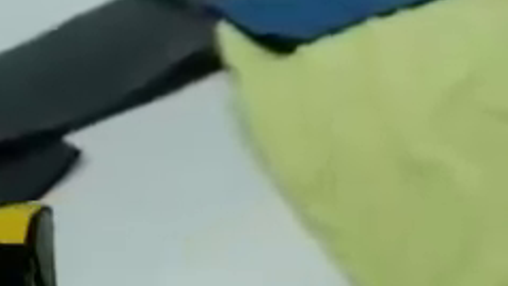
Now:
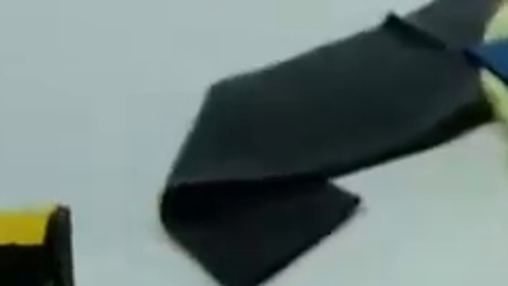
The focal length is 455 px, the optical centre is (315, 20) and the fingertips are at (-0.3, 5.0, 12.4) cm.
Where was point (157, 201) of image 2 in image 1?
out of view
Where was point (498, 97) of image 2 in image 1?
[226, 45]
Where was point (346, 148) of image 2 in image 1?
[71, 107]
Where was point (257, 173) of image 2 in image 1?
out of view
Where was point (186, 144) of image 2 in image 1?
out of view
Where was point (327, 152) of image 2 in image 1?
[55, 112]
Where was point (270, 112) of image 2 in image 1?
[17, 81]
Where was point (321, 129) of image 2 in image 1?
[54, 92]
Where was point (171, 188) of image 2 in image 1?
out of view
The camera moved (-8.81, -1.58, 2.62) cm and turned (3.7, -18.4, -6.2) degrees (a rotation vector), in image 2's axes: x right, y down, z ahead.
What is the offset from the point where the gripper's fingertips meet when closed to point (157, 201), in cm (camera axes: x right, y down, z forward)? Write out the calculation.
Match in image 1: out of view, so can't triangulate
Depth ~ 23.0 cm
Right of the camera ~ -8.9 cm
Down from the camera ~ 10.2 cm
From the fingertips = (right, down, depth) - fingertips = (-8.9, 10.2, 23.0) - (-0.3, 5.0, 12.4) = (-8.6, 5.2, 10.6) cm
Is that point where the fingertips would close? no
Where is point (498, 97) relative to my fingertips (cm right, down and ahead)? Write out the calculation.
Match in image 1: (226, 45)
Lens distortion: too large to triangulate
Depth ~ 29.6 cm
Right of the camera ~ 12.7 cm
Down from the camera ~ 5.4 cm
From the fingertips = (right, down, depth) - fingertips = (12.7, 5.4, 29.6) - (-0.3, 5.0, 12.4) = (13.0, 0.4, 17.2) cm
Is that point where the fingertips would close? no
